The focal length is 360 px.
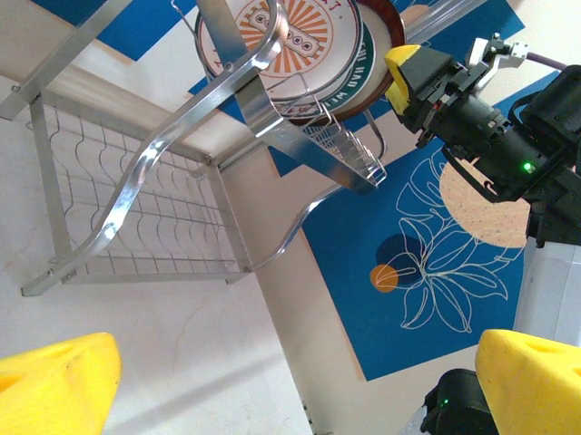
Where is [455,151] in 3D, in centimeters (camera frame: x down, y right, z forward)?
(-7.1, 17.8, 38.4)

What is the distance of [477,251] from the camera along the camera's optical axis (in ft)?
2.345

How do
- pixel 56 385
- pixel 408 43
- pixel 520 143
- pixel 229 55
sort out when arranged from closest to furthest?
pixel 56 385, pixel 229 55, pixel 520 143, pixel 408 43

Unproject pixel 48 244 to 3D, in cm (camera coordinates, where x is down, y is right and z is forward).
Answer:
(3.6, -31.6, 46.0)

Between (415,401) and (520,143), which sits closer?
(520,143)

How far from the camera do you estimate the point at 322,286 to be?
33.55 inches

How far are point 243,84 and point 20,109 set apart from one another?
0.377 meters

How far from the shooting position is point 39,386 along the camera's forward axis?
6.7cm

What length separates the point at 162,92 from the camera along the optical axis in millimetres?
698

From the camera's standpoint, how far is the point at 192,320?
611 mm

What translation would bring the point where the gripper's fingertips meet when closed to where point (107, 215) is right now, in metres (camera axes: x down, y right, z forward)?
(-0.037, -0.186, 0.264)

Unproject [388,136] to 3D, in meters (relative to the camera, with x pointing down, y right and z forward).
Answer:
(-0.185, 0.225, 0.820)

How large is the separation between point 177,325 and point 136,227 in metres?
0.172

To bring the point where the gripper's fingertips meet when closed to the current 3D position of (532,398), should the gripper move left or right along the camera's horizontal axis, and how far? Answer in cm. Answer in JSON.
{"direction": "right", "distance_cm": 4.8}

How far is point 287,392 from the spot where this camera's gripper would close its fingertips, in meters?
0.721

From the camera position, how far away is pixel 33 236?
1.473 feet

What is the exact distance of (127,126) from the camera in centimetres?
63.1

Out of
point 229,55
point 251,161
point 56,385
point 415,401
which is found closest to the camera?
point 56,385

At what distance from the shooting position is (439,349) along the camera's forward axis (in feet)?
2.383

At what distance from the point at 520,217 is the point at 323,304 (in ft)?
1.482

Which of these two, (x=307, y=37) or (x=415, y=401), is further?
(x=415, y=401)

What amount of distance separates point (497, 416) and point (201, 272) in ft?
1.943

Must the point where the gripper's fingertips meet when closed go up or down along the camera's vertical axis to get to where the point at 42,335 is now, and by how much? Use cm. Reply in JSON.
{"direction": "down", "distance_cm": 10.1}

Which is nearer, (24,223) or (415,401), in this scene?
(24,223)

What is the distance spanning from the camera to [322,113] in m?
0.385

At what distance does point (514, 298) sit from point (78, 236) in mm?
749

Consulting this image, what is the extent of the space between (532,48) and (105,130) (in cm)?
82.3
